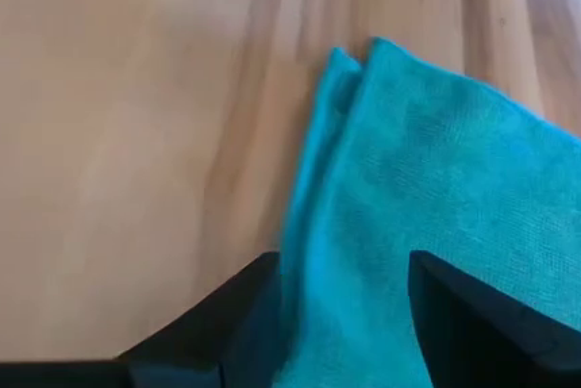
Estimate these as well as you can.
<question>Is the teal towel @ column 441, row 173 left or right of the robot hand?</question>
<answer>right</answer>
<question>How much does the wrist need to advance for the fingertips to be even with the teal towel @ column 441, row 173? Use centimeters. Digits only.</question>
<answer>6.2</answer>
<question>The teal towel @ column 441, row 173: how far above or below the gripper axis, as the wrist camera sees it? Use centimeters. Digits only. Use signs: + is up.</question>
<answer>0.5</answer>
